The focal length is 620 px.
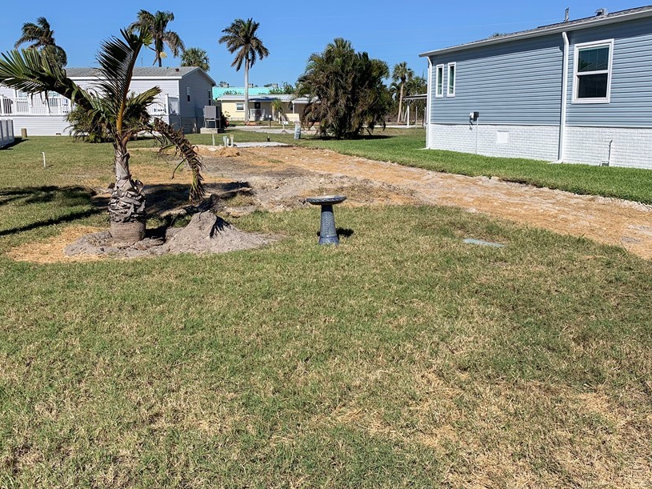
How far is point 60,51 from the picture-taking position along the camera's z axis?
4596 cm

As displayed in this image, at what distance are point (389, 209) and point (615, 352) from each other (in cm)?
609

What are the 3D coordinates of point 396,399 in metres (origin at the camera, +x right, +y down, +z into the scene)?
(0.41, 0.91, 3.64)

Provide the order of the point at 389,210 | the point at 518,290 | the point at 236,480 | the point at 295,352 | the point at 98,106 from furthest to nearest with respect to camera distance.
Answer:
the point at 389,210
the point at 98,106
the point at 518,290
the point at 295,352
the point at 236,480

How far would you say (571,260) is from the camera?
6.62 meters

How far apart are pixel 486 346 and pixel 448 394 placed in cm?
77

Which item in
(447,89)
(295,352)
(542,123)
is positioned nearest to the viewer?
(295,352)

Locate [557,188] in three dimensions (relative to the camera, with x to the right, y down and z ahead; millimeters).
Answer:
(4496, -1089, 11875)

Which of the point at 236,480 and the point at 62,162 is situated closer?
the point at 236,480

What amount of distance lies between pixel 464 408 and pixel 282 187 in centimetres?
984

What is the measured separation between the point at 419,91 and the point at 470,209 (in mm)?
63737

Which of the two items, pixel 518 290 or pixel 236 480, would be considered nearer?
pixel 236 480

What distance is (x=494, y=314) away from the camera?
16.3 ft

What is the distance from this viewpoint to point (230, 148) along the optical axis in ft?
78.9

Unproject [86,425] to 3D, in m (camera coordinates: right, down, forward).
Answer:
(-1.27, 0.96, 3.36)

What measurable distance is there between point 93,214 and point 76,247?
2797mm

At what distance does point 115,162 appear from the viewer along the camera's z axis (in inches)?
313

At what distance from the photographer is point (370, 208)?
10220 millimetres

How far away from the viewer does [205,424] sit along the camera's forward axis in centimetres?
337

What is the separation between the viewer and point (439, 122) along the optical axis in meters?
22.8

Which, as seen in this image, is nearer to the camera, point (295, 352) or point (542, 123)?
point (295, 352)

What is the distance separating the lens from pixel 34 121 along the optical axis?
39.5 metres

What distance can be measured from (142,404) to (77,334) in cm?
135
